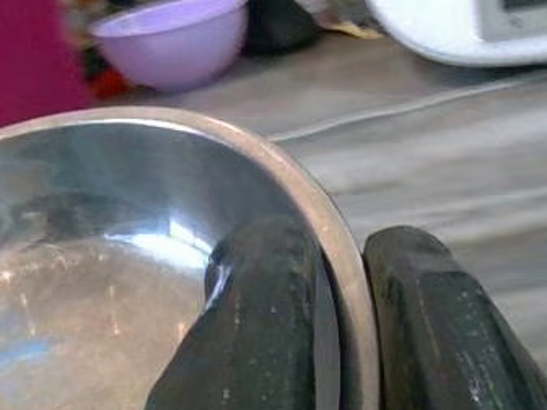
### Judging by depth only, is the surface at 363,39 nearer to the viewer than the surface at 495,34?
Nope

### What's nearer the camera in this picture, the surface at 160,303 or the surface at 334,277?
The surface at 334,277

### Report the depth value at the surface at 220,129. Round it. Write numbers in words.
Fourteen centimetres

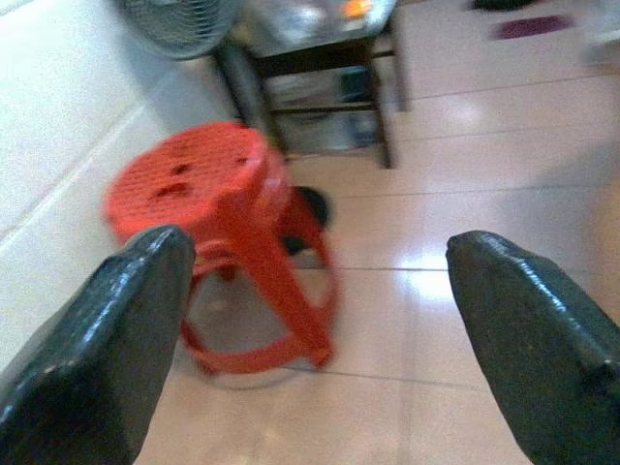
### Judging by depth only, is the surface at 175,333 nearer to the viewer than the surface at 371,356?
Yep

### What's nearer the camera in this picture, the surface at 14,263 or the surface at 163,103?
The surface at 14,263

### Report the depth value at the surface at 312,223. Round it. Write numbers in words.
Eighty-nine centimetres

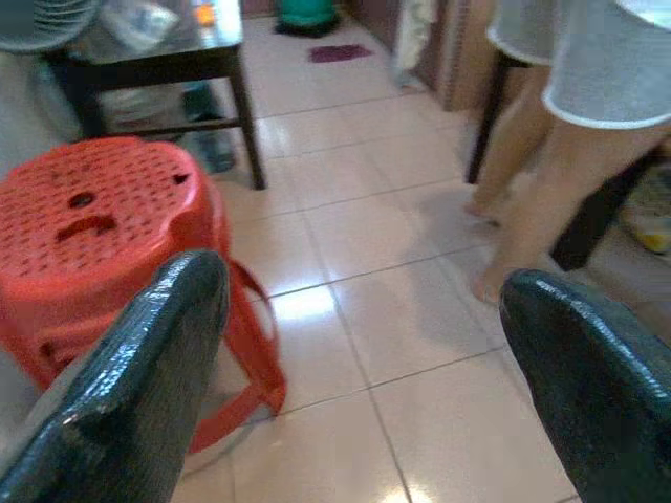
### Judging by depth only, is the surface at 138,314 nearer to the viewer than the surface at 317,204?
Yep

### What's nearer the camera in this picture, the surface at 602,471 or the surface at 163,258?
The surface at 602,471

### Report the depth value at the surface at 574,162. Round it. Write numbers in words.
Sixty-seven centimetres

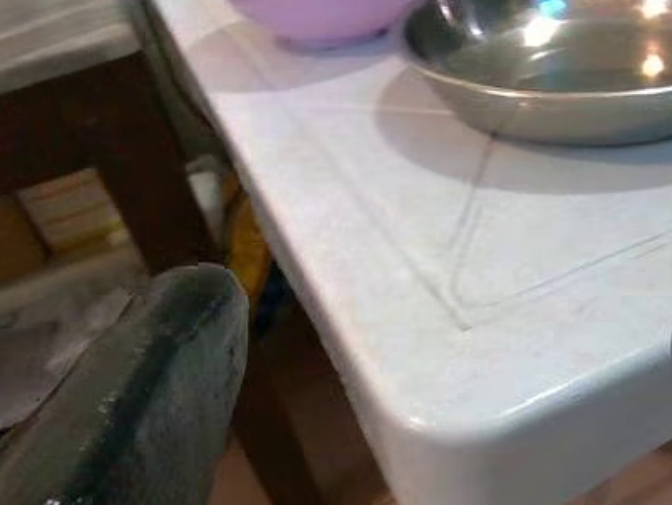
### Judging by depth only, is the surface at 269,109 nearer to the viewer than the surface at 45,368?
Yep

### What's nearer the camera in this picture, the surface at 195,294 or the surface at 316,499?
The surface at 195,294

### Report the depth value at the surface at 519,477. Round it. Write numbers in words.
Sixteen centimetres

